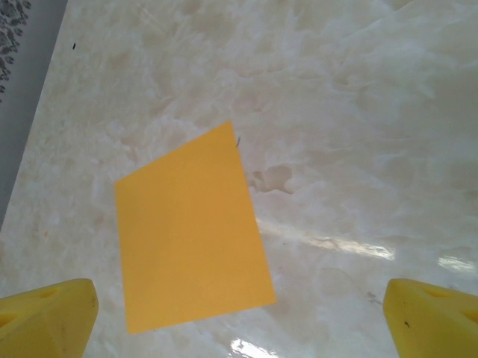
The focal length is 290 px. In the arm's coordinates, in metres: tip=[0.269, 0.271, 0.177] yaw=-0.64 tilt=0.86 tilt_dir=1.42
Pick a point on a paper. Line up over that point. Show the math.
Paper: pixel (195, 264)
Spot straight below the gripper: (340, 277)
Offset right in the picture ≈ -0.145 m
Offset up in the picture ≈ 0.011 m
Picture right, in the arm's axes = (cos(yaw), sin(yaw)) = (cos(-0.64), sin(-0.64)) = (0.802, -0.597)
Picture up, in the arm's axes = (-sin(yaw), cos(yaw)) = (0.597, 0.802)
Move = offset right × picture right + offset up × picture up = -0.145 × (0.802, -0.597) + 0.011 × (0.597, 0.802) = (-0.110, 0.095) m
New position = tip + move = (0.269, 0.271) + (-0.110, 0.095) = (0.159, 0.366) m
Distance to move = √((-0.110)² + 0.095²) = 0.145 m
Lined up to begin with (within 0.02 m)? 0.145 ≥ 0.02, so no
